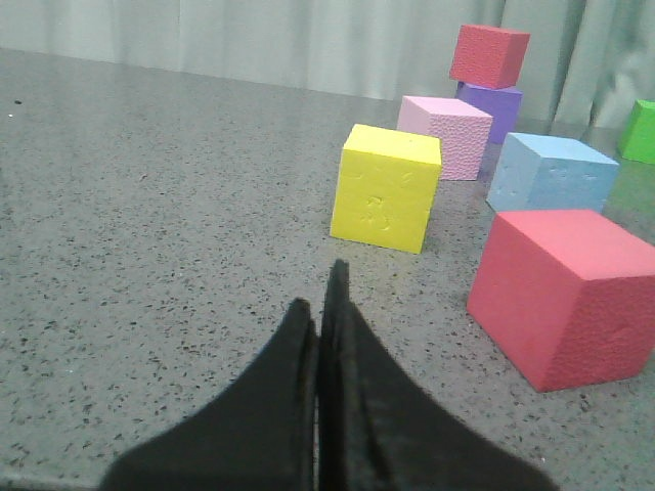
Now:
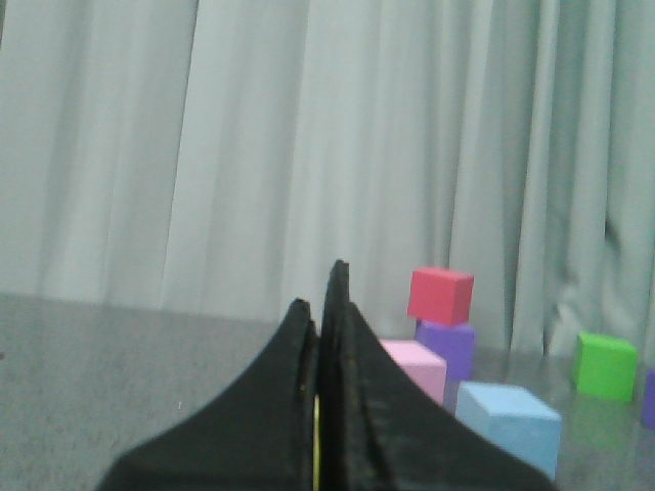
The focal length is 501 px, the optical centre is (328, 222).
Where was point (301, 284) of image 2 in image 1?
[331, 46]
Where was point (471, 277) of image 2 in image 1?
[527, 34]
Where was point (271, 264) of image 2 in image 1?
[298, 20]
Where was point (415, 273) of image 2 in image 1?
[463, 28]
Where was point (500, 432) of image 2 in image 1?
[549, 175]
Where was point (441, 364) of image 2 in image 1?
[486, 115]
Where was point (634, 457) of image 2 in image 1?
out of view
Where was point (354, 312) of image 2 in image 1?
on the gripper
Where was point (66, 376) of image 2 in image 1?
[88, 122]
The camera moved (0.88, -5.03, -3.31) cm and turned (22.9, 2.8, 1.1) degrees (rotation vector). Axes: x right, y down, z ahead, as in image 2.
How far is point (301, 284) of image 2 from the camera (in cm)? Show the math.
Same point in image 1: (331, 46)
Lens distortion: small
Without the rotation = (331, 46) rotated by (-22.9, -2.8, -1.1) degrees = (305, 253)
Shift in y = 253 - 284 = -31 px
Pixels from centre = 253 - 222 = 31 px
Depth = (focal length * move down - pixels from centre * move ahead) / shift = (501 * (-5.03) - 31 * (-3.31)) / (-31) = (-2520.03 - (-102.61)) / (-31) = -2417.42 / (-31) = 78.0 cm
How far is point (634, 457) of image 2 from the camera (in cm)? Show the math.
Same point in image 1: out of view, so can't triangulate
Estimated depth ≈ 45.8 cm
